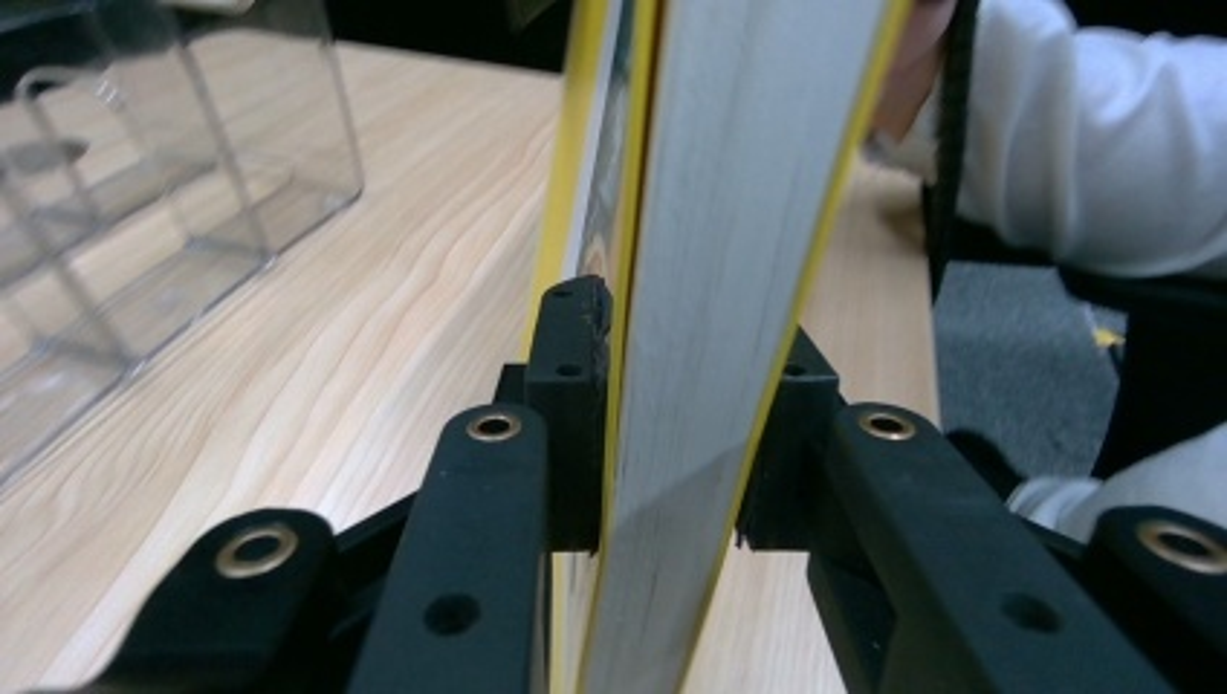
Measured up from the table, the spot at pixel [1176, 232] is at 0.039 meters.
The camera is 0.184 meters above the table.
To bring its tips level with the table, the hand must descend 0.108 meters.
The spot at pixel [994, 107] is 0.081 meters above the table.
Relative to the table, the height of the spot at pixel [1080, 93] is 0.091 meters.
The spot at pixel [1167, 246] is 0.031 meters above the table.
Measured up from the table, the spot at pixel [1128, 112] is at 0.086 meters.
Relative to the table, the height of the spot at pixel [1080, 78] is 0.096 meters.
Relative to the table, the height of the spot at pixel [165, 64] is 0.089 meters.
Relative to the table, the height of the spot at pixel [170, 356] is 0.000 meters.
